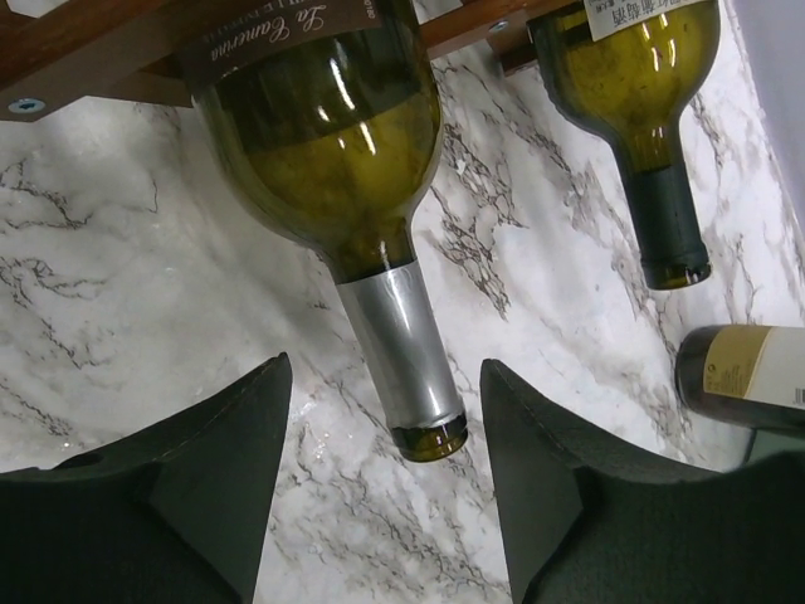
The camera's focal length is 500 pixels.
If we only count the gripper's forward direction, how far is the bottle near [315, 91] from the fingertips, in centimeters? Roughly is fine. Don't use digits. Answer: four centimetres
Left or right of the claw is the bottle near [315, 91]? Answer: left
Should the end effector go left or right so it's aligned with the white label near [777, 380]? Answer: right
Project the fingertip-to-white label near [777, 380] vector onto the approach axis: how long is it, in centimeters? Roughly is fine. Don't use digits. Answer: eight centimetres
